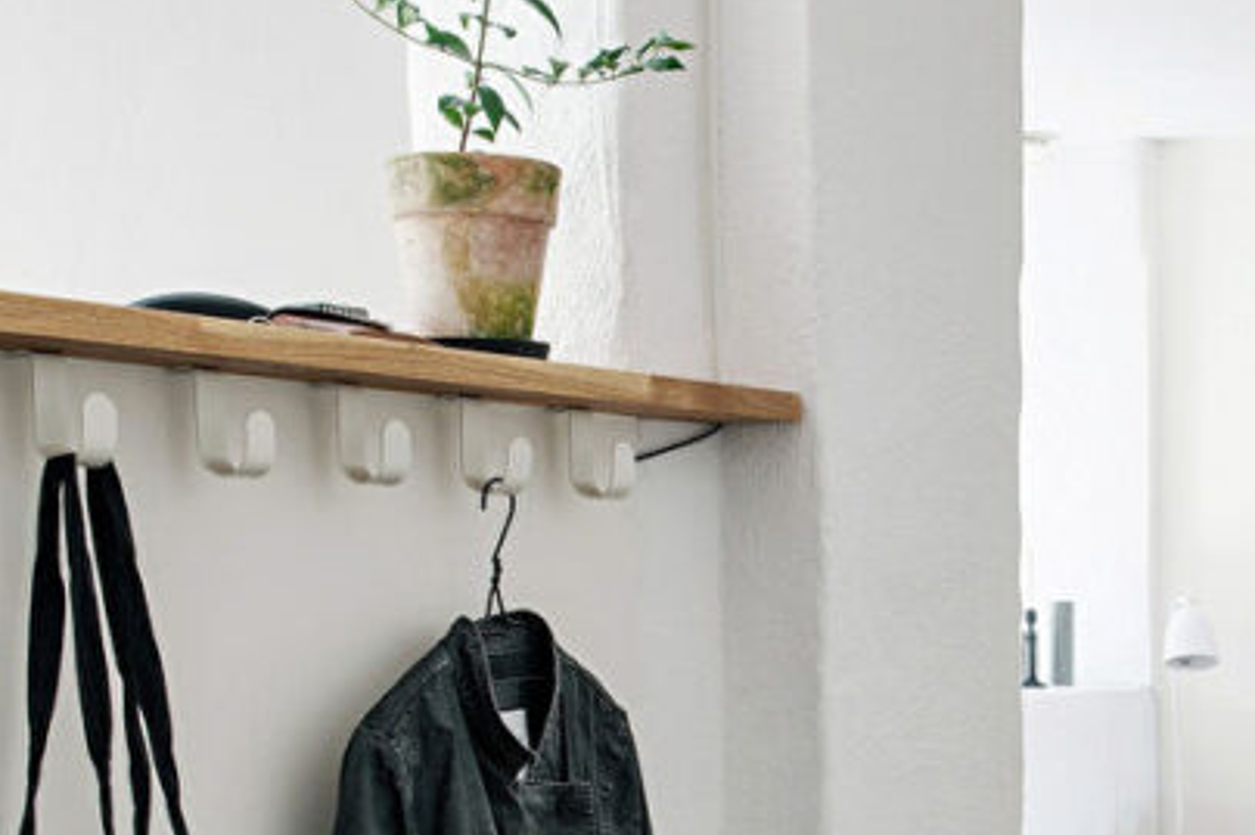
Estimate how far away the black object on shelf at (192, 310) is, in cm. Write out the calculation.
Edges: (134, 305), (269, 319)
Physical size ≈ 10.0 cm
Size in the image = √((269 − 134)² + (319 − 305)²) = 136 px
Focal length ≈ 2880 px
Distance = focal length × physical size / size in the image = 2880 × 10.0 / 136 = 211.8 cm
